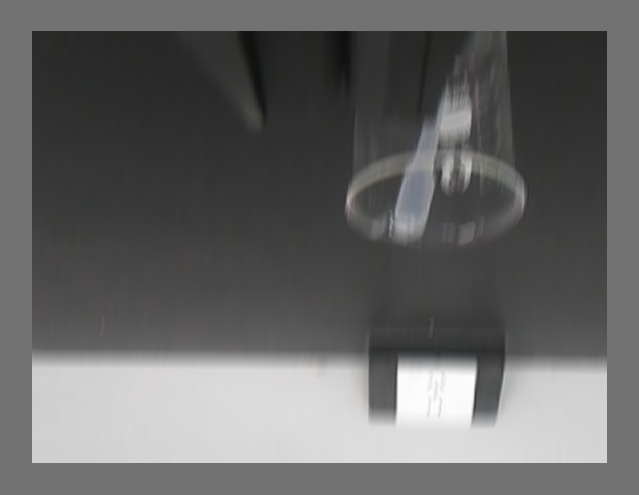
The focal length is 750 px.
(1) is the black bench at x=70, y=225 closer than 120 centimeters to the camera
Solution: yes
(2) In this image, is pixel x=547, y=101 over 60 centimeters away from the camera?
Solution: no
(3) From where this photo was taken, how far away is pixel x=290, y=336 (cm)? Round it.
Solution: About 79 centimeters from the camera.
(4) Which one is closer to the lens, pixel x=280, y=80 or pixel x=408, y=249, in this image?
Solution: Going with pixel x=280, y=80.
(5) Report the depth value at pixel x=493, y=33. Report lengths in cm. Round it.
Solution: Maybe 32 centimeters.
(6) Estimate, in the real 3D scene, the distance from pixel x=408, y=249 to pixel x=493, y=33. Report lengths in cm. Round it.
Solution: Around 27 centimeters.
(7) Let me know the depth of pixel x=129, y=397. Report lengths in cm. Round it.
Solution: Close to 86 centimeters.
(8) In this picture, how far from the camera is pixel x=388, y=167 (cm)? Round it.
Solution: That's 29 centimeters.
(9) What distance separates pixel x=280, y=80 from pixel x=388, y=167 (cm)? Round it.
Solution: Close to 19 centimeters.
